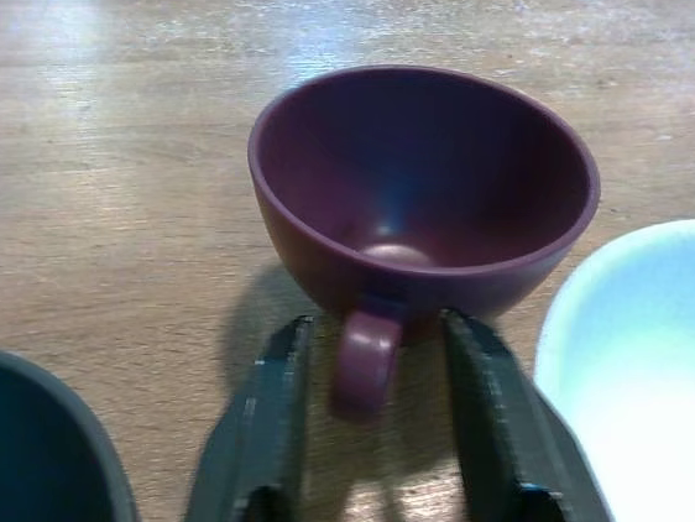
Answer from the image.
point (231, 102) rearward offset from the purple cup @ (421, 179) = 11.1cm.
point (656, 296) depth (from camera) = 14.8cm.
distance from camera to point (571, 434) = 7.2cm.
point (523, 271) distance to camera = 11.3cm.
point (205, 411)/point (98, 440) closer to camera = Point (98, 440).
